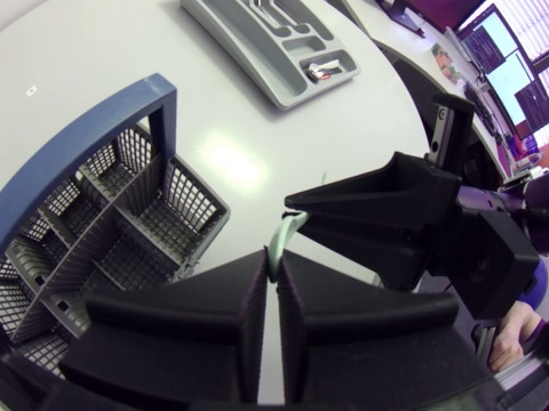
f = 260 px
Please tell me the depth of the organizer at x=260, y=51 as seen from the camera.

42.6 centimetres

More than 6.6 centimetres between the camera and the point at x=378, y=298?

no

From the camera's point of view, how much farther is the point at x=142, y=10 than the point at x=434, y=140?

21.6 centimetres

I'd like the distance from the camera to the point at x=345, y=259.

38.2 centimetres

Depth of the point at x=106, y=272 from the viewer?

22.8 centimetres

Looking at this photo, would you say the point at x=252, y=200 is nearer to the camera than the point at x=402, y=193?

no

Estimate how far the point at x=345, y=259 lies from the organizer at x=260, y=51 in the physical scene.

39.9 centimetres

